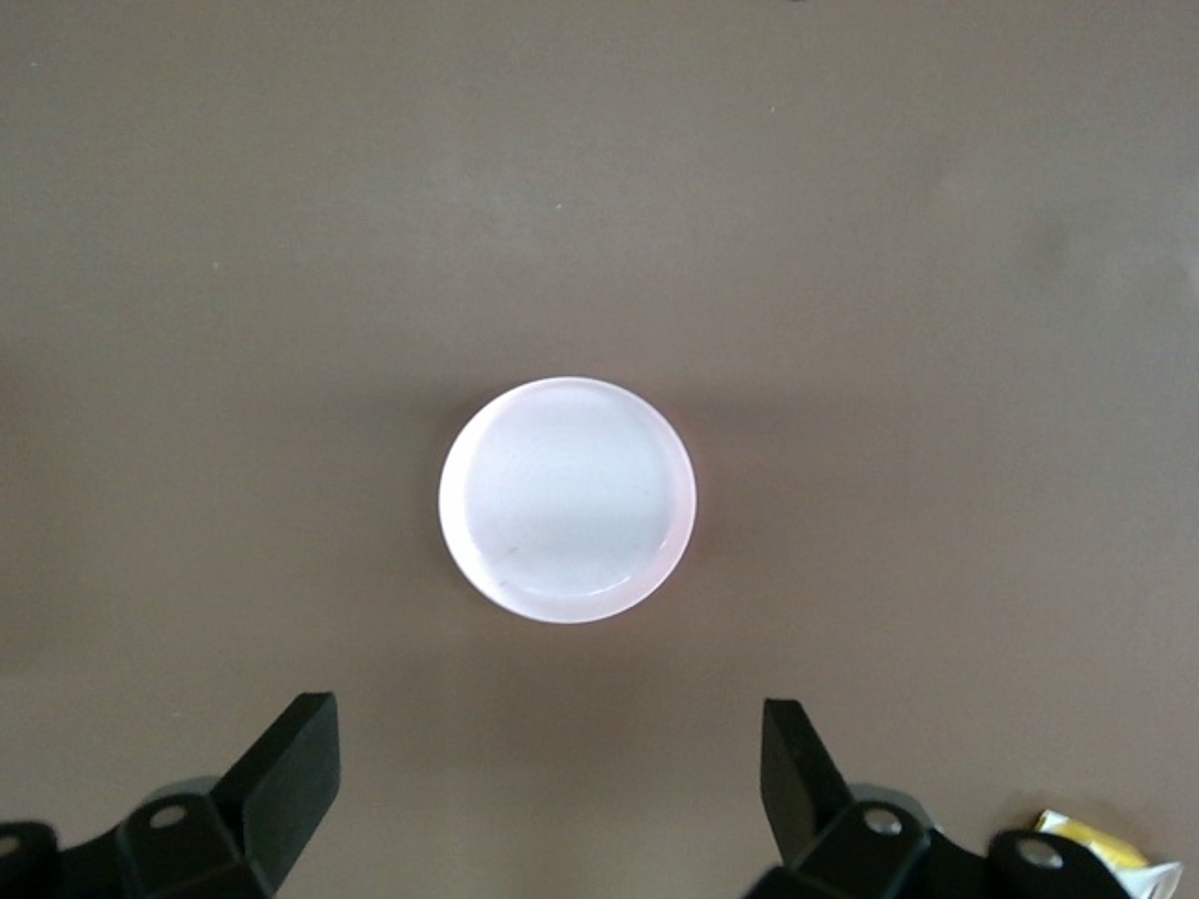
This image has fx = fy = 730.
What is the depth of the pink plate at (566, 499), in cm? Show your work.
Actual span ≈ 18.6 cm
Edge pixels: (478, 590), (657, 411)
Span in pixels = sqrt((657 - 478)^2 + (590 - 411)^2) = 253 px
Depth = focal length * actual span / span in pixels = 730 * 18.6 / 253 = 53.7 cm
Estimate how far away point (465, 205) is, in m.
0.493
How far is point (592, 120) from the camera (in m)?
0.486
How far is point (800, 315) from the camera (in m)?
0.520
